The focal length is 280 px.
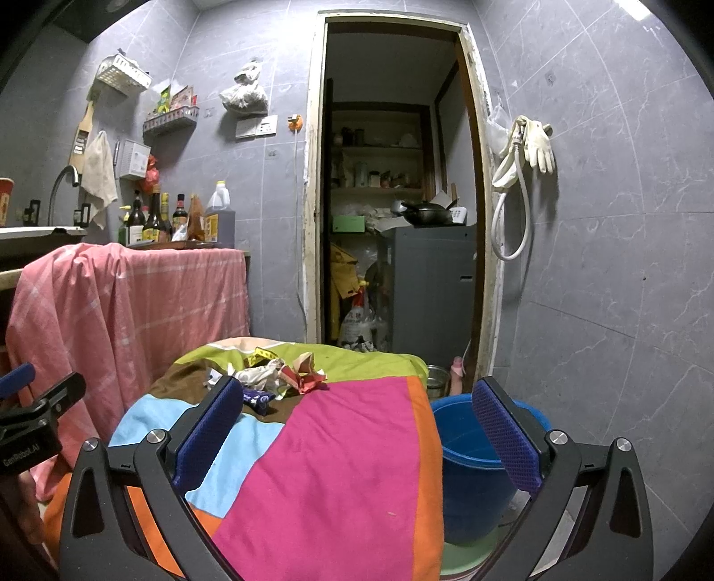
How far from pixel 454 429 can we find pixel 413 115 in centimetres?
245.5

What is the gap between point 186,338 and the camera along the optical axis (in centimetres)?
54.4

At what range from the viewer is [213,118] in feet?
2.839

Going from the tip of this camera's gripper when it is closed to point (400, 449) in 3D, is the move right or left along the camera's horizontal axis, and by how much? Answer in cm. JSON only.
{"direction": "right", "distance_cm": 5.3}

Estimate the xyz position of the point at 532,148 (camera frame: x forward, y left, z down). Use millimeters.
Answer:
(647, -572, -481)

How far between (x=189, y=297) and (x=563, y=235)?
3.552 feet

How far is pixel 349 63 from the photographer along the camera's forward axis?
4.559 ft

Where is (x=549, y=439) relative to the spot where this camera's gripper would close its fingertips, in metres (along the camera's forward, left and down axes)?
(-0.067, -0.061, 0.008)

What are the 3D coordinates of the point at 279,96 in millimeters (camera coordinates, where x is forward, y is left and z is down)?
(858, 302, -809)

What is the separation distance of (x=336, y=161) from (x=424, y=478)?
2.294m

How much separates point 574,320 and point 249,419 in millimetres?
873

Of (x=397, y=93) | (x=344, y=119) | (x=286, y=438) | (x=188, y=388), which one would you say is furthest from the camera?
(x=344, y=119)

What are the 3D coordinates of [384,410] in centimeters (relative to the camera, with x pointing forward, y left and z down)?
(36.7, -4.4, 15.9)

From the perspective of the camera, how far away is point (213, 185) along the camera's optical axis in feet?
3.002

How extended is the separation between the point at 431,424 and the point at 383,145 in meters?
2.264

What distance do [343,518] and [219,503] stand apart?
11.6 centimetres

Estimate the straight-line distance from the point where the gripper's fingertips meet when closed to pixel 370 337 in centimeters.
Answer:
180.8

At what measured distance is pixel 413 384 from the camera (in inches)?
17.17

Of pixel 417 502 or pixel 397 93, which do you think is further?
pixel 397 93

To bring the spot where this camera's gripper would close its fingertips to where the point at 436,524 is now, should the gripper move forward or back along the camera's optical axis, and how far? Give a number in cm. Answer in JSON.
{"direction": "forward", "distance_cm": 5.4}

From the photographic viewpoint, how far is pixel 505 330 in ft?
3.284

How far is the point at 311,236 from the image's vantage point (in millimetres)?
967

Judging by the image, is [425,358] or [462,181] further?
[462,181]

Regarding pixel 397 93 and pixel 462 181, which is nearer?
pixel 462 181

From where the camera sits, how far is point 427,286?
4.447 feet

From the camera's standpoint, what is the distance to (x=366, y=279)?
2017mm

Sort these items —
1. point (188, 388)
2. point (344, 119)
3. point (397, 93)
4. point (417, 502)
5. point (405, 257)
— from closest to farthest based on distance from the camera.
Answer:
point (417, 502) → point (188, 388) → point (405, 257) → point (397, 93) → point (344, 119)
